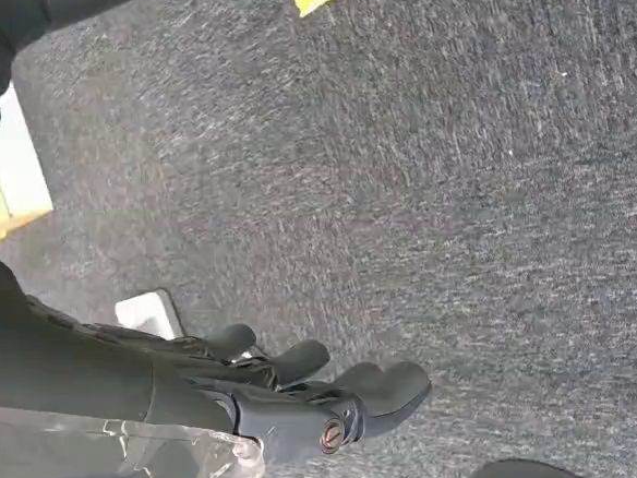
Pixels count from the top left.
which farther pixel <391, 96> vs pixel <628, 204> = pixel <391, 96>
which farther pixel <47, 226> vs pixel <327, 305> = pixel <47, 226>
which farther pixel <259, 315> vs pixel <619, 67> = pixel <259, 315>
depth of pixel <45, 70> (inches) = 54
